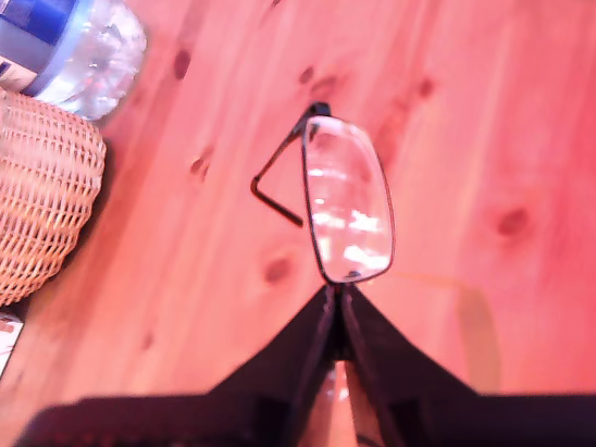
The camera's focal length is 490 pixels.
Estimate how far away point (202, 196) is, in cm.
41.0
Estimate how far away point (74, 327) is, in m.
0.471
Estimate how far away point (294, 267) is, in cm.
31.6
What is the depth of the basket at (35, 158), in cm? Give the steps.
Real size ≈ 19.4 cm
Opposite edges: (35, 100), (35, 289)
Size in the image = 289 - 100 = 189 px
Distance = focal length * real size / size in the image = 490 * 19.4 / 189 = 50.3 cm
